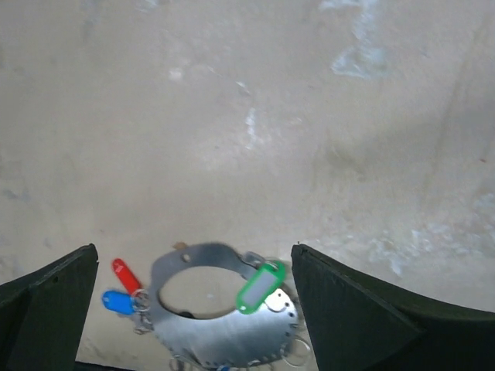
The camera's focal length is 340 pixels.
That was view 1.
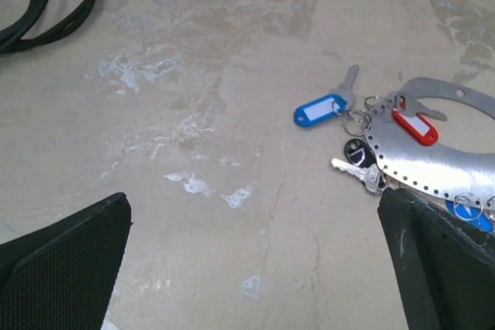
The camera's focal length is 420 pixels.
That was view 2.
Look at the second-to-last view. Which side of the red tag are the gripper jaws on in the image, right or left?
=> right
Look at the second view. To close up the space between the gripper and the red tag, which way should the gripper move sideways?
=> right
